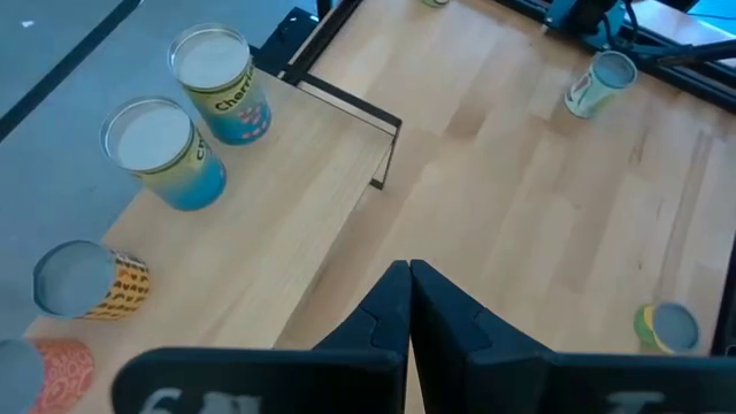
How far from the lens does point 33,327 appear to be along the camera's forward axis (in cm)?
32.8

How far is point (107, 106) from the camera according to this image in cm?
151.4

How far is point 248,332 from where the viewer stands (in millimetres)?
340

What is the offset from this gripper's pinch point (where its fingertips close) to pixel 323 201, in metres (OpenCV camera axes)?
(-0.059, -0.029, 0.276)

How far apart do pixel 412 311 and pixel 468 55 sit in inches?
25.69

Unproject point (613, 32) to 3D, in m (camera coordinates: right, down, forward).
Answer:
(0.427, -0.314, 0.649)

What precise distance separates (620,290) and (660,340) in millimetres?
77

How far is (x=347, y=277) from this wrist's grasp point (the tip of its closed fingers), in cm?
40.7

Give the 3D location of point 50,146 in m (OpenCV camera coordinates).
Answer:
(-1.258, -0.252, 1.440)

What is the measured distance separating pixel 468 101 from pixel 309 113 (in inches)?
12.19

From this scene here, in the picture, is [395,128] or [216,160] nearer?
[216,160]

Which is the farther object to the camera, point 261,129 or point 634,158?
point 634,158

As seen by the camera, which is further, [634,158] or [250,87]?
[634,158]

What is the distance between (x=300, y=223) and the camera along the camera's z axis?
0.376 m

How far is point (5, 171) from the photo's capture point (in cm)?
139.6

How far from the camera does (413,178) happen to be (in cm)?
56.2

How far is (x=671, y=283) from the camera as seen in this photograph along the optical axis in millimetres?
539

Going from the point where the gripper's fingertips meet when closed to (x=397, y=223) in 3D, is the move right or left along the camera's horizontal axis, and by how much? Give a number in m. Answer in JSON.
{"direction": "right", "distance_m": 0.027}

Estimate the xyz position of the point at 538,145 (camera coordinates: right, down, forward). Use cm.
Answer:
(26.9, -10.6, 59.7)

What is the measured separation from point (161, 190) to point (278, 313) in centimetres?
15.1

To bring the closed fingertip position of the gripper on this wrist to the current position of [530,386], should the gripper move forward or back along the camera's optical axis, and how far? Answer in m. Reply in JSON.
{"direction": "back", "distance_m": 0.070}

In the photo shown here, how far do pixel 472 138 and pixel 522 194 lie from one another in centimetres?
11.8

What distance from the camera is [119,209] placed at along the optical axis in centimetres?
137.3

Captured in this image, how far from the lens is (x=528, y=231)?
1.798 feet

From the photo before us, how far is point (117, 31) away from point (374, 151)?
182.3 cm

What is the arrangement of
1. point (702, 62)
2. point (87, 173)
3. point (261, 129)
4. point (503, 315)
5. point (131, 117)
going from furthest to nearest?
point (87, 173) > point (702, 62) > point (503, 315) > point (261, 129) > point (131, 117)

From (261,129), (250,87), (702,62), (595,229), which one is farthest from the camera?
(702,62)
